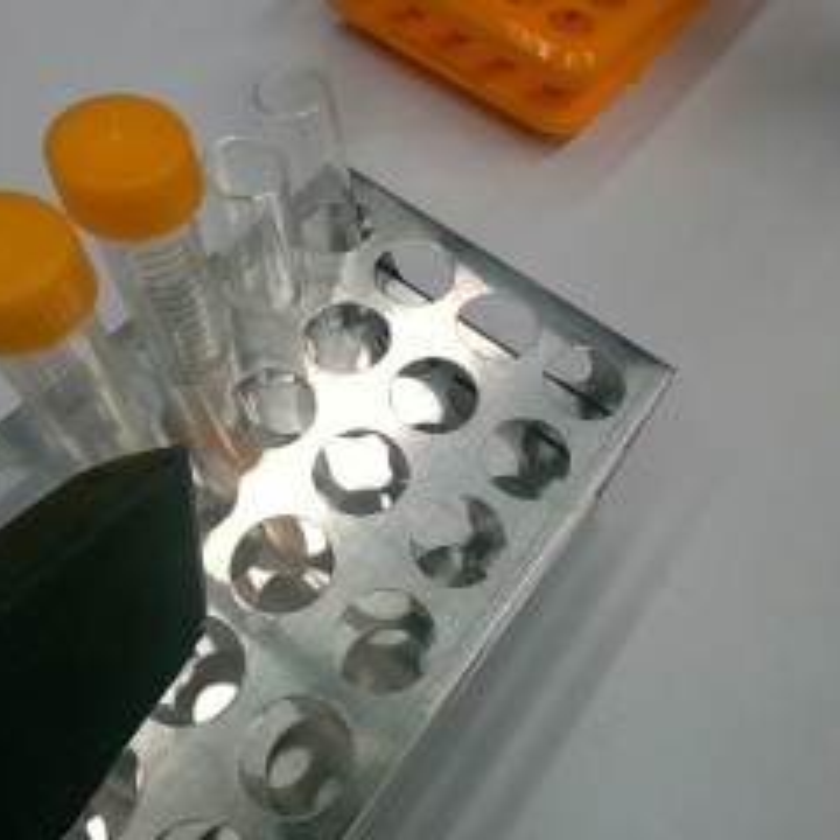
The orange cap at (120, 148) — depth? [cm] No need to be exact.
Maybe 11cm.

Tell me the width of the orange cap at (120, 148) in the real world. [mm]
Close to 20mm.

